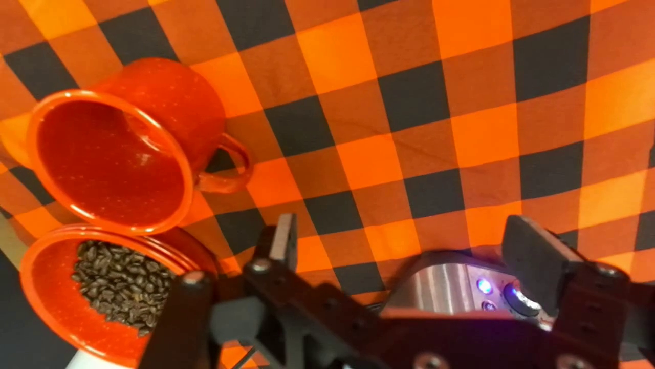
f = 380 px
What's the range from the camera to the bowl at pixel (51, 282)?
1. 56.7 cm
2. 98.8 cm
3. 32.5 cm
3. 32.5 cm
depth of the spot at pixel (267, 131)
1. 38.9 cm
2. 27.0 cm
2. 27.0 cm
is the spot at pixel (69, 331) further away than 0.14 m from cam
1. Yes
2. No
1. Yes
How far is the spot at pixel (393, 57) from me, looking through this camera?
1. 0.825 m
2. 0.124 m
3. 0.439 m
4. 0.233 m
4. 0.233 m
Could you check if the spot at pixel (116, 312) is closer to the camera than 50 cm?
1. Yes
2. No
1. Yes
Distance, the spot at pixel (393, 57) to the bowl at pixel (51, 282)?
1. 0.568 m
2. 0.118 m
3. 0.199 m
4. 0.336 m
4. 0.336 m
